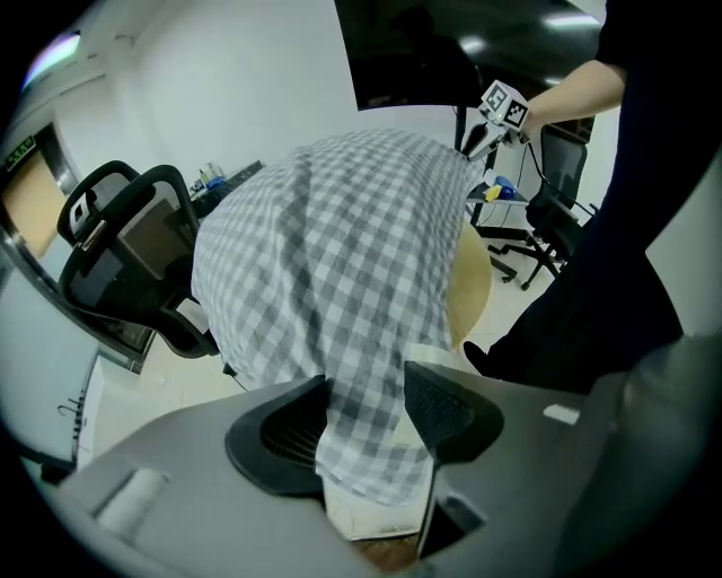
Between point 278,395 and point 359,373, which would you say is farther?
point 359,373

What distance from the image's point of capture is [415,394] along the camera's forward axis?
7.9 centimetres

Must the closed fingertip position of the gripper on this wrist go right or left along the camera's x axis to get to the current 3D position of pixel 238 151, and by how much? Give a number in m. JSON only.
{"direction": "left", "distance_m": 1.004}

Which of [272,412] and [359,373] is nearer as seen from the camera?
[272,412]

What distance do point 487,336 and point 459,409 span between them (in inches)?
45.01

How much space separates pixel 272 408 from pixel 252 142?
5.328 ft

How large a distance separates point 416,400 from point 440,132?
1.299 metres

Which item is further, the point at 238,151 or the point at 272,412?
the point at 238,151

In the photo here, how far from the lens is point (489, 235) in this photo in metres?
1.312

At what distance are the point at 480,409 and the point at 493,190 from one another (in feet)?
3.032

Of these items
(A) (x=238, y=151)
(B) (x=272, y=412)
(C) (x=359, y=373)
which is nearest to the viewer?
(B) (x=272, y=412)

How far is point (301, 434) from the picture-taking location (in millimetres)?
60

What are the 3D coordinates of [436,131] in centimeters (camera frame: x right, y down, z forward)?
(44.7, -93.7, 79.0)

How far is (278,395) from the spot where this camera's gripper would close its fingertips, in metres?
0.068

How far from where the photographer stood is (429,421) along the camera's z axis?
65 millimetres

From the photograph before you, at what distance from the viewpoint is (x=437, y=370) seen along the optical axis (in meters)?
0.072

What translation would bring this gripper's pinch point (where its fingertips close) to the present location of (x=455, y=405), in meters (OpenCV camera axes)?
(0.025, -0.010, -0.061)

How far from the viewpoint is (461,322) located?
0.796 ft

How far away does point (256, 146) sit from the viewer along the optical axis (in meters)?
0.947

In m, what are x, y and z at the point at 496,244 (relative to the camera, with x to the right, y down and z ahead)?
(1.175, -0.347, 1.255)

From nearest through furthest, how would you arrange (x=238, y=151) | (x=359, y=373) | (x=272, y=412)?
(x=272, y=412)
(x=359, y=373)
(x=238, y=151)

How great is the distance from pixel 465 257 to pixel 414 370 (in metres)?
0.298

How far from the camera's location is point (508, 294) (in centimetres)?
98.0

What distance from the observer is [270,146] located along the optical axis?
95.3 cm

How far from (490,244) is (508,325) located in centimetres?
73.0

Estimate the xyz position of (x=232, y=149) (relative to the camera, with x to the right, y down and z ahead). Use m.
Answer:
(-1.047, -1.081, 0.950)
